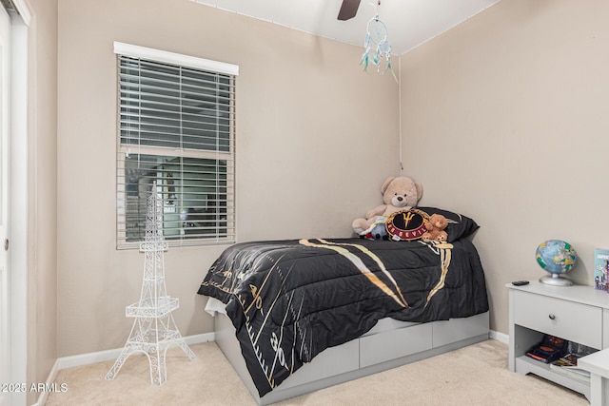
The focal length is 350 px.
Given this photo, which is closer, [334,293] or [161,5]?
[334,293]

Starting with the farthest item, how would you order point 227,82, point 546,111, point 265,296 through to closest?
point 227,82, point 546,111, point 265,296

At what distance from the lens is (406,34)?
3273mm

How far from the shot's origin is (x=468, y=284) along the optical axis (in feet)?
8.45

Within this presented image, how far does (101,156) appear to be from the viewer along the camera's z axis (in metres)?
2.46

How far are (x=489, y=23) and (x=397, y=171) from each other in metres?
1.49

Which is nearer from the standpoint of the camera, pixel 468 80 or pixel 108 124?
pixel 108 124

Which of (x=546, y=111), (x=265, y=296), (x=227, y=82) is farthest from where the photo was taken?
(x=227, y=82)

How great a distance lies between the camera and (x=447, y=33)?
3176 millimetres

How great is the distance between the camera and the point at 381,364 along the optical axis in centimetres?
221

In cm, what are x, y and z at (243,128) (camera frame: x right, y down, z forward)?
(-51, -61, 292)

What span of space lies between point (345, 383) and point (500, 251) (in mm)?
1581

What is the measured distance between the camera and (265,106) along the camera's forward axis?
302 centimetres

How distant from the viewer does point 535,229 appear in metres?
2.49

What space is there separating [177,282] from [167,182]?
77 cm

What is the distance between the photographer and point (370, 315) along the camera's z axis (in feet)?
7.02

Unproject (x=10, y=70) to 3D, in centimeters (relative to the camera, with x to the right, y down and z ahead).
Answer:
(-137, -62, 165)

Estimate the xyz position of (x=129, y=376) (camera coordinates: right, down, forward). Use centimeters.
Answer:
(-108, 107, 218)

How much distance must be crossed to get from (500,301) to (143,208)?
2.79m

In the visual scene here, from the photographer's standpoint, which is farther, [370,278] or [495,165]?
[495,165]

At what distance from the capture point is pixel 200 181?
9.14 ft

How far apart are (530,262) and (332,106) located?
2067mm

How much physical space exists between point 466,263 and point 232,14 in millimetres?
2690
